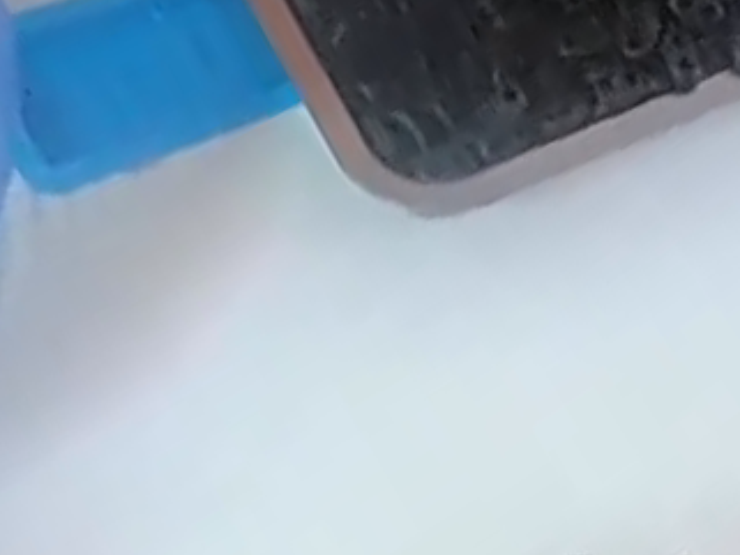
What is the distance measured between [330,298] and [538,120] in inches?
4.91

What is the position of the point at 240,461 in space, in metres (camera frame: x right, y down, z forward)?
(-0.047, 0.068, 0.538)

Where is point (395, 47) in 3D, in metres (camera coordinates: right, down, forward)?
(0.009, -0.085, 0.518)

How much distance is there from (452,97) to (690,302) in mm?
161

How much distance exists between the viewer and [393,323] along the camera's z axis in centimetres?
57.3

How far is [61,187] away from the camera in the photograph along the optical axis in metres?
0.535

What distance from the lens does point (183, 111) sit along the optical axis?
22.00 inches

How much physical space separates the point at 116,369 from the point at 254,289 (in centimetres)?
6.2

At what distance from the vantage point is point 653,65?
49.0cm

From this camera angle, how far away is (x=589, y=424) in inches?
23.11

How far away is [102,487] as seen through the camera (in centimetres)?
51.1

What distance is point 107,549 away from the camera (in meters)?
0.506

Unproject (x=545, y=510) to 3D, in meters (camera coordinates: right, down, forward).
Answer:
(0.071, 0.094, 0.574)

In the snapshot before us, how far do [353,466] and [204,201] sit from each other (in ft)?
0.383

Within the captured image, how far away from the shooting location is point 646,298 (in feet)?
1.945

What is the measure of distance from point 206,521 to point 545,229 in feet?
0.591

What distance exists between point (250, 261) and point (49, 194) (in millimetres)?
77

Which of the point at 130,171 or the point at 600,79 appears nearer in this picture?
the point at 600,79

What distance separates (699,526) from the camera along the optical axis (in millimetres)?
592

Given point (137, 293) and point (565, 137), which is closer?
point (565, 137)
